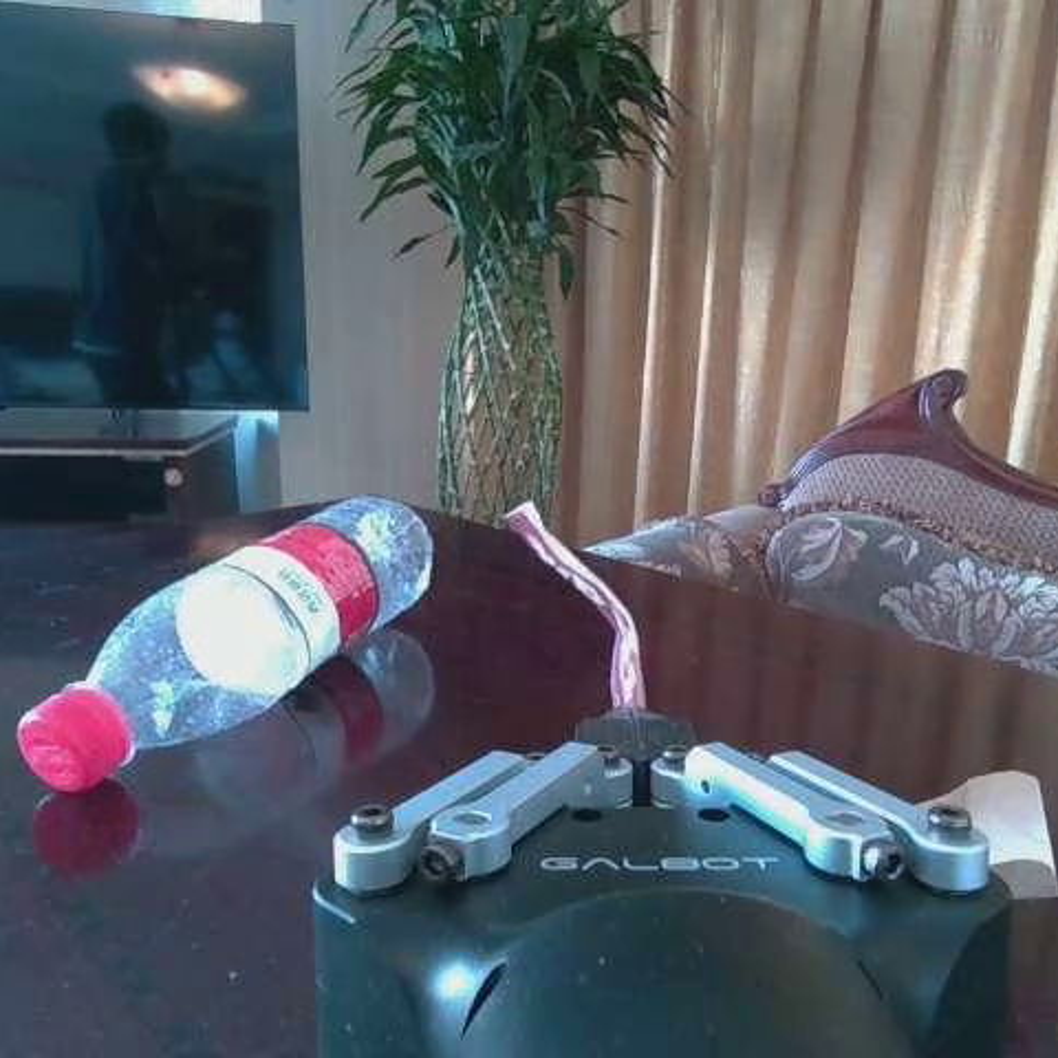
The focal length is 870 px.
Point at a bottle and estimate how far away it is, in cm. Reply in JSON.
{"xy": [230, 635], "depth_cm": 32.9}
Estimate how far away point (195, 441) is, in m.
2.283
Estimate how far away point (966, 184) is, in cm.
197.7
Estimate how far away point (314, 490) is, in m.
2.616
